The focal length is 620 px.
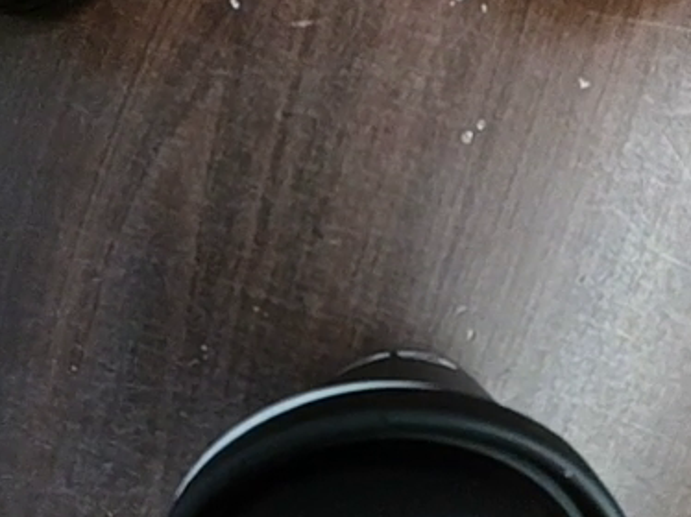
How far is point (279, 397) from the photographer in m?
0.21

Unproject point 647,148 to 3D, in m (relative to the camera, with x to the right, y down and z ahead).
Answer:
(0.101, -0.039, 0.192)

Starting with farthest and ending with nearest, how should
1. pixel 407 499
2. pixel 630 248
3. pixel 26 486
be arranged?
pixel 26 486, pixel 630 248, pixel 407 499

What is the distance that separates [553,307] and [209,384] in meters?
0.12

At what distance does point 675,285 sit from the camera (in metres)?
0.19

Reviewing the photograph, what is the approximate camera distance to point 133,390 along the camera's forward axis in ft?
0.69

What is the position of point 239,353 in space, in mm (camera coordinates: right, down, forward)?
(-36, 32, 206)

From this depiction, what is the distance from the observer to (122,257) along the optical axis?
207 mm

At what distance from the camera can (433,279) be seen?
200 mm

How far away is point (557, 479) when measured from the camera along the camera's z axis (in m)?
0.08

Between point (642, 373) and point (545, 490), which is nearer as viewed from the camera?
point (545, 490)

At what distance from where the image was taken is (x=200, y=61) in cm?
20.1

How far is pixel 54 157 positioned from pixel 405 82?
12.5 centimetres

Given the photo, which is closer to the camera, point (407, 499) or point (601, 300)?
point (407, 499)

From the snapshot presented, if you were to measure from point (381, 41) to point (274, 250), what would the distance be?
0.08 meters

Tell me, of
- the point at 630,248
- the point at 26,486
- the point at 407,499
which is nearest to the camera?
the point at 407,499

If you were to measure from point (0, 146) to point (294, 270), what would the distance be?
0.12 meters

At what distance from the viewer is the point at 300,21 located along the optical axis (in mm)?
198

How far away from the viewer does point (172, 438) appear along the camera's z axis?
0.21m

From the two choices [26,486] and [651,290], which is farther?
[26,486]

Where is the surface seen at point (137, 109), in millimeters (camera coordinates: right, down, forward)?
(-72, -52, 204)

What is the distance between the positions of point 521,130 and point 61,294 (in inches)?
6.65

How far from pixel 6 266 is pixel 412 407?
0.613 feet
